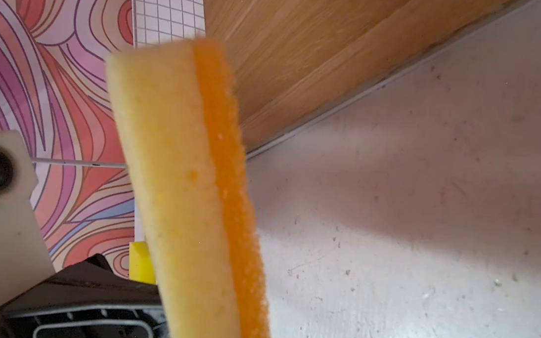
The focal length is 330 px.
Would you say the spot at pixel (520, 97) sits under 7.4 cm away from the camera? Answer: No
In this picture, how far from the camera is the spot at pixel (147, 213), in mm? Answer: Around 69 mm
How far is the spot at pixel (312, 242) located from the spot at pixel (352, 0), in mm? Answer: Around 131 mm
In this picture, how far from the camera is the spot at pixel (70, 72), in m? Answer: Around 0.668 m
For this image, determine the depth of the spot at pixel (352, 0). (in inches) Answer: Around 7.4 in
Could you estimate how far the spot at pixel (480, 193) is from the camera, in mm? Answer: Around 146 mm
